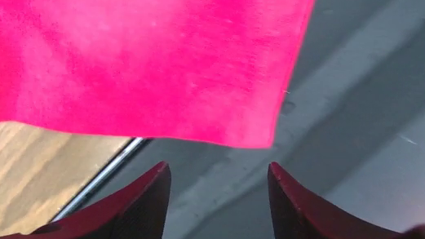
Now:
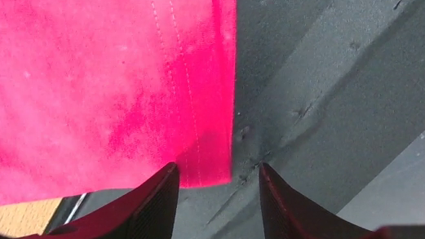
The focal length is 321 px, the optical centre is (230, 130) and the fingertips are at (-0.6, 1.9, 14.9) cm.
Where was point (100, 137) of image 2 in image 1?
[185, 88]
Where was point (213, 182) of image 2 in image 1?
[258, 145]
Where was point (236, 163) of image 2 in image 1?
[276, 133]
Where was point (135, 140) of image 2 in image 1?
[209, 98]
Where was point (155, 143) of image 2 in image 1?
[222, 103]
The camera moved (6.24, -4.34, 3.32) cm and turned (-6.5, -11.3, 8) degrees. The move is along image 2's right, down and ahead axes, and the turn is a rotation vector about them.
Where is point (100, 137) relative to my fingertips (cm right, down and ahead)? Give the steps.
In image 1: (185, 88)
Lens distortion: small
Corrected for the turn = (185, 88) rotated by (6.5, 11.3, -8) degrees = (240, 53)
Disparity in x = 240 - 100 = 140 px
Pixels from centre = 240 - 230 = 10 px
Depth = (focal length * move right - pixels from centre * move ahead) / disparity = (321 * 6.24 - 10 * 3.32) / 140 = (2003.04 - 33.2) / 140 = 1969.84 / 140 = 14.1 cm
Right of the camera = (x - centre x) * depth / focal length = (100 - 230) * 14.1 / 321 = -5.7 cm
Down from the camera = (y - centre y) * depth / focal length = (137 - 130) * 14.1 / 321 = 0.3 cm
From the fingertips = (right, down, depth) - fingertips = (-5.7, 0.3, 14.1) - (-0.6, 1.9, 14.9) = (-5.1, -1.6, -0.8) cm
Between the fingers? no
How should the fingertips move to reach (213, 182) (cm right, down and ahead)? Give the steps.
In image 1: (258, 145)
Lens distortion: small
Corrected for the turn = (258, 145) rotated by (6.5, 11.3, -8) degrees = (323, 100)
Disparity in x = 323 - 213 = 110 px
Pixels from centre = 323 - 230 = 93 px
Depth = (focal length * move right - pixels from centre * move ahead) / disparity = (321 * 6.24 - 93 * 3.32) / 110 = (2003.04 - 308.76) / 110 = 1694.28 / 110 = 15.4 cm
Right of the camera = (x - centre x) * depth / focal length = (213 - 230) * 15.4 / 321 = -0.8 cm
Down from the camera = (y - centre y) * depth / focal length = (182 - 130) * 15.4 / 321 = 2.5 cm
From the fingertips = (right, down, depth) - fingertips = (-0.8, 2.5, 15.4) - (-0.6, 1.9, 14.9) = (-0.2, 0.6, 0.5) cm
Between the fingers? yes
